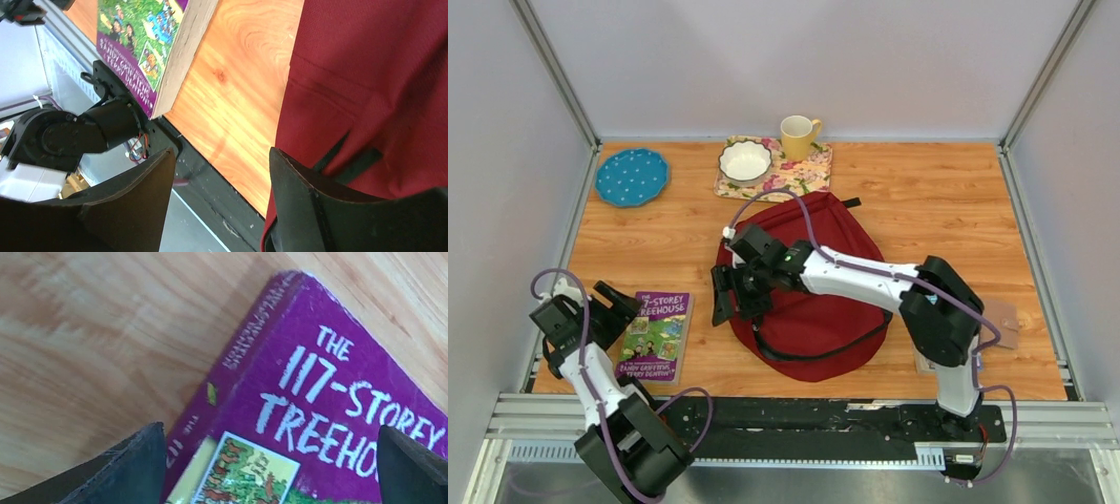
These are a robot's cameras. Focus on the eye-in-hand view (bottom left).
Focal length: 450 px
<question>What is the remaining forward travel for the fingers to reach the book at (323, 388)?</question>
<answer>28 millimeters</answer>
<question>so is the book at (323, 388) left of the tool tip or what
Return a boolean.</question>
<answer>false</answer>
